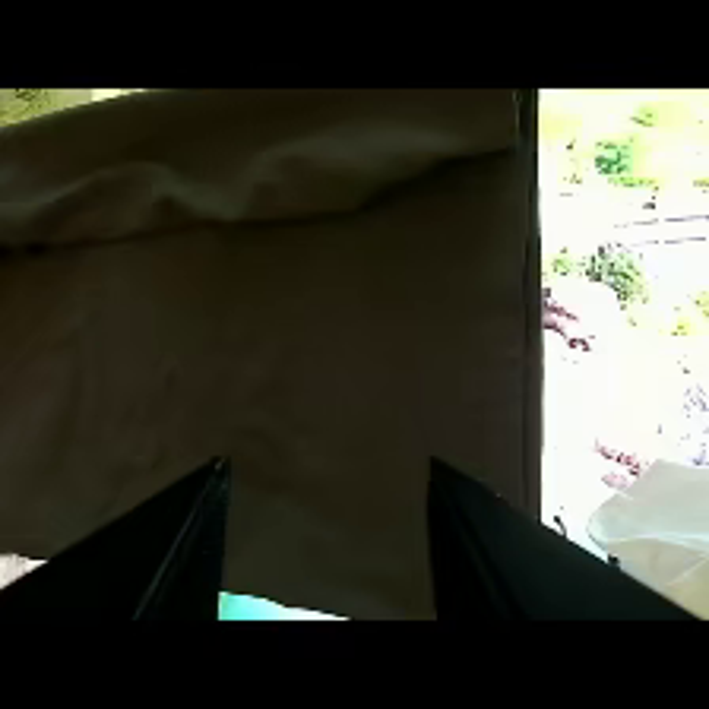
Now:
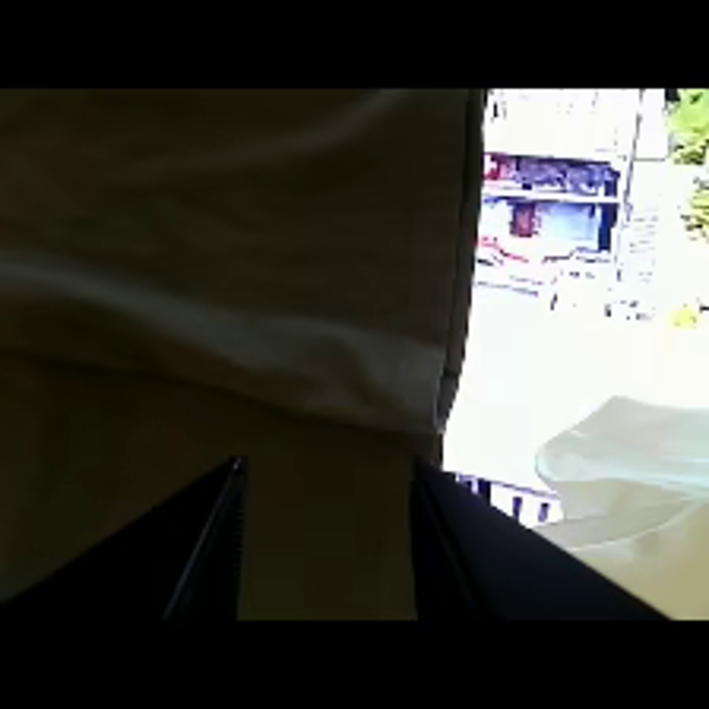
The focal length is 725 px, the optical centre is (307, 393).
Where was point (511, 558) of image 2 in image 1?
on the gripper
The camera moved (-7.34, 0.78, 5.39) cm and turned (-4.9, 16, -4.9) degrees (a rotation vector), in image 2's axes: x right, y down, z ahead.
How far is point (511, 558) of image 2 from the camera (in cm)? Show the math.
In image 1: it moves with the camera, so can't triangulate
Estimated depth ≈ 11.5 cm
